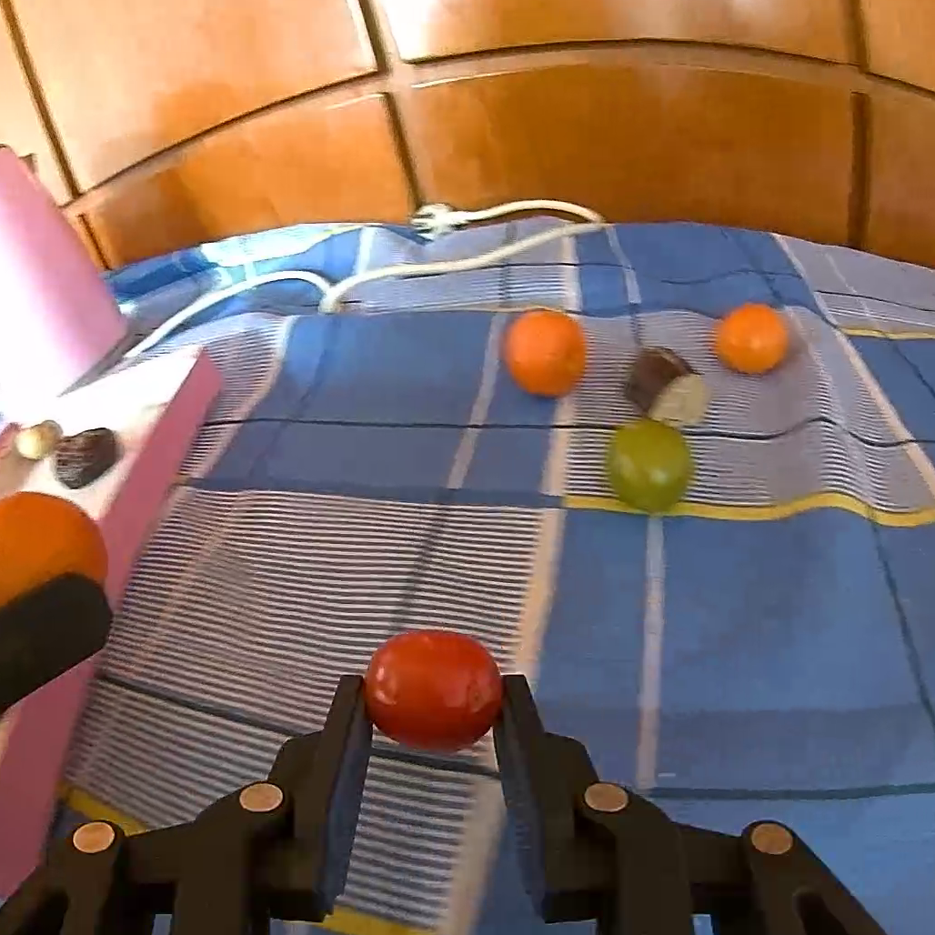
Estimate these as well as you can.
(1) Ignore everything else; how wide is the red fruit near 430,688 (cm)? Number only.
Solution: 2.8
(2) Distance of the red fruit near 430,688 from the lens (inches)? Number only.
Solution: 4.2
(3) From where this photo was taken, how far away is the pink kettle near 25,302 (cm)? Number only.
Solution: 32.2
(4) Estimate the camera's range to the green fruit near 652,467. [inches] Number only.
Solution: 7.1
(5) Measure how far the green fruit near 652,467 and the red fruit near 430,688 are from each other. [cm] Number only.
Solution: 11.8
